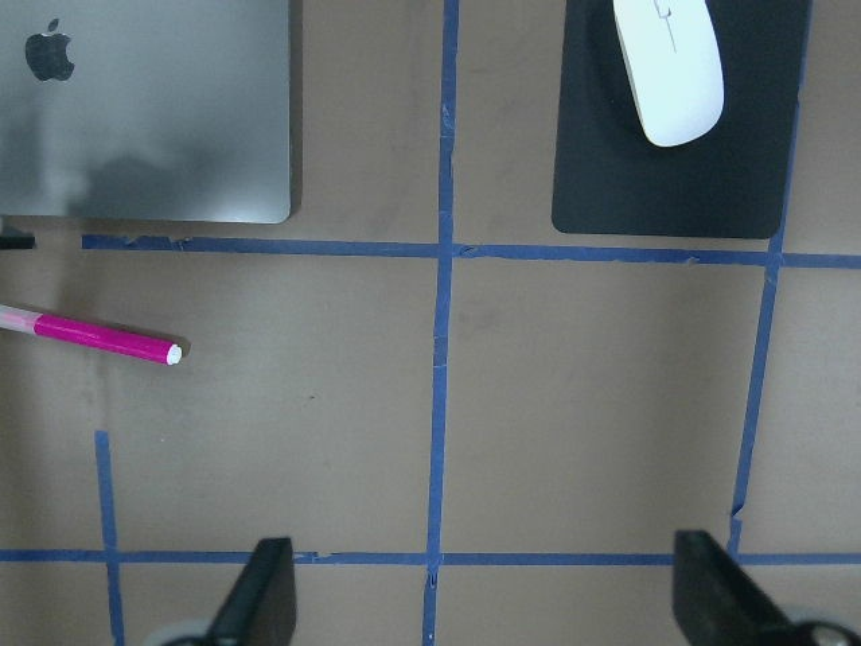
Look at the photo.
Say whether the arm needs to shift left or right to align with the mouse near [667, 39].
right

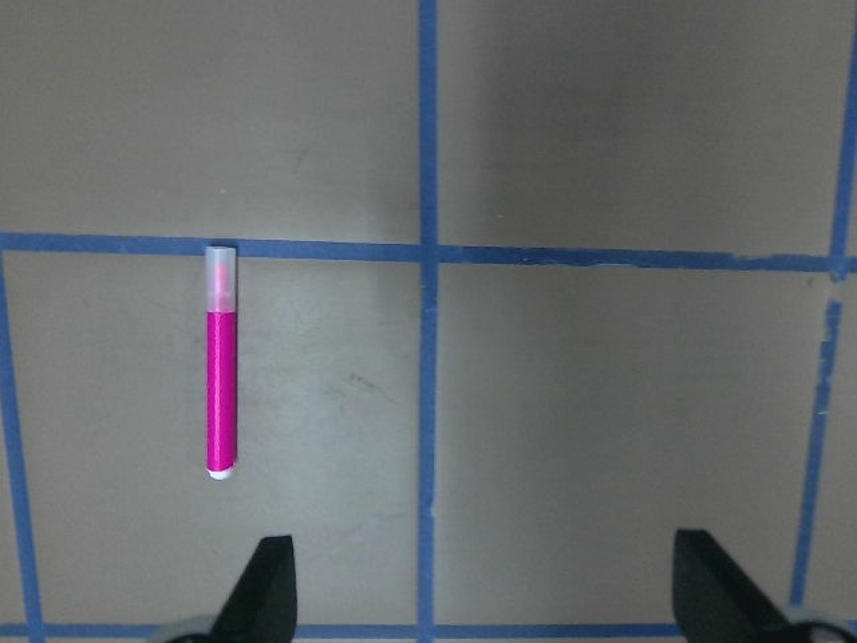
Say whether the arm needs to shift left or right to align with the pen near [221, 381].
left

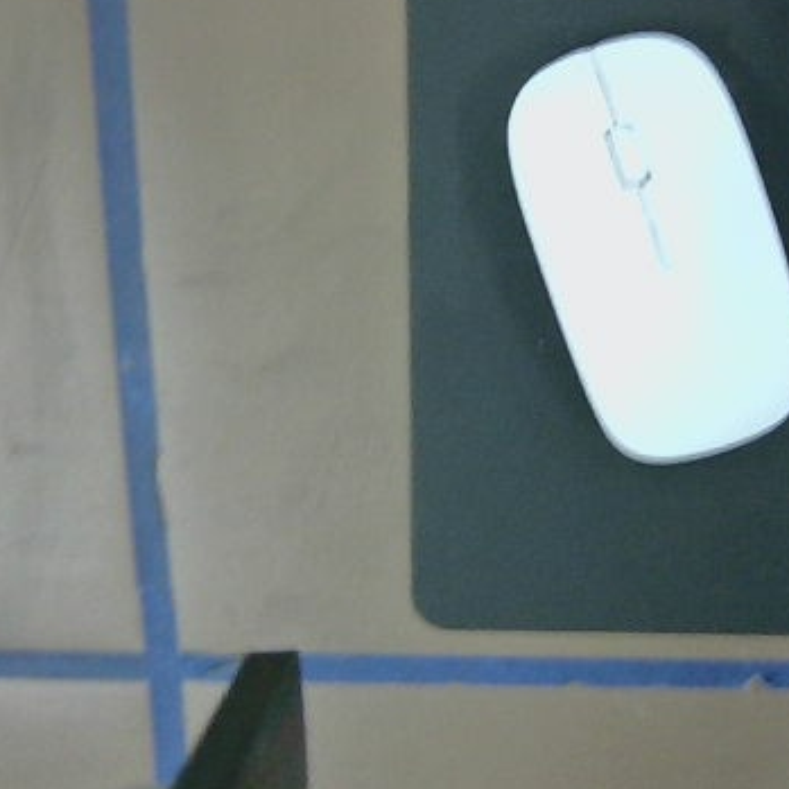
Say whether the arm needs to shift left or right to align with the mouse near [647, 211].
right

